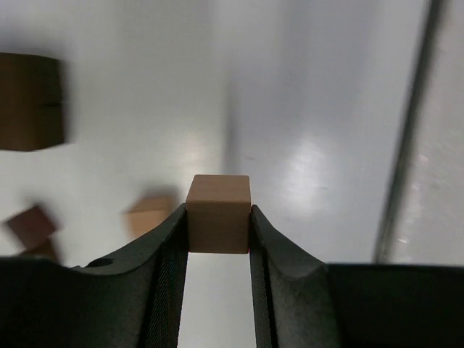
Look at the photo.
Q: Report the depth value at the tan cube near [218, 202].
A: approx. 5.1in
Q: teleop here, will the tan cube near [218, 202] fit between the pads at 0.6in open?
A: no
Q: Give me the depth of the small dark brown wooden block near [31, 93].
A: approx. 7.0in
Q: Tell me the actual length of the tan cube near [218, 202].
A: approx. 1.6in
